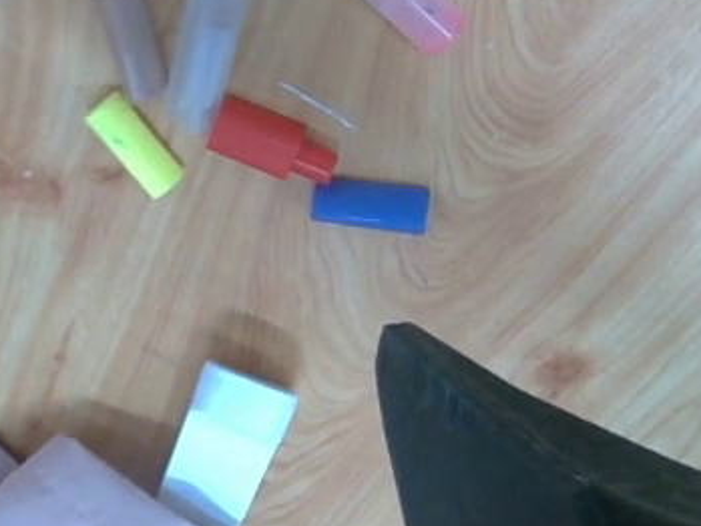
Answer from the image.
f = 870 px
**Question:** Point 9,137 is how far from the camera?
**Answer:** 9.6 inches from the camera.

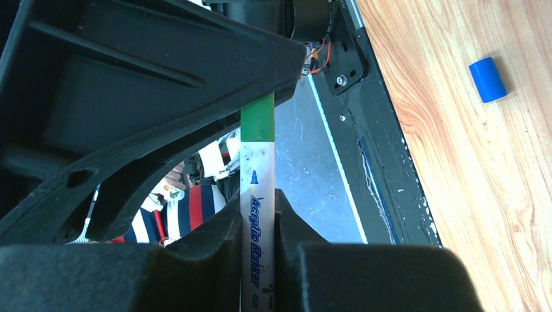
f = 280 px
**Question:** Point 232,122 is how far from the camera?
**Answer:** 5.0 inches from the camera.

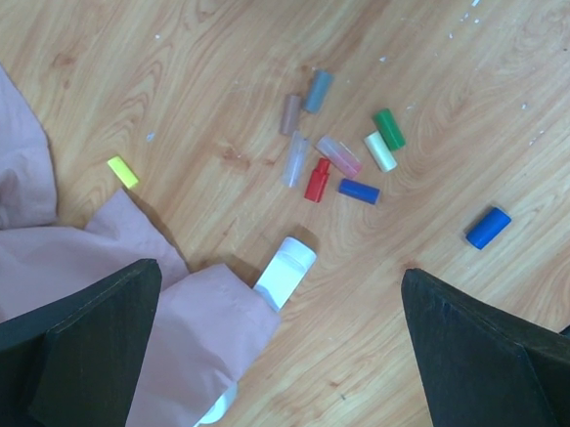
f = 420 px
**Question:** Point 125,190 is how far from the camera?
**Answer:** 15.4 inches from the camera.

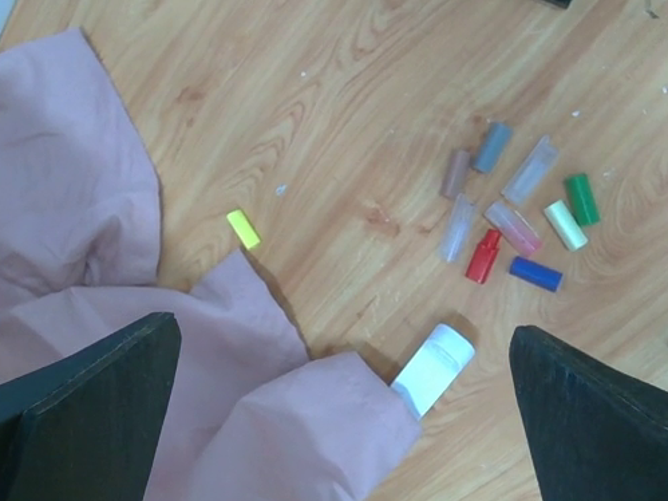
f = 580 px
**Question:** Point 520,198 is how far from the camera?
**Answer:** 14.0 inches from the camera.

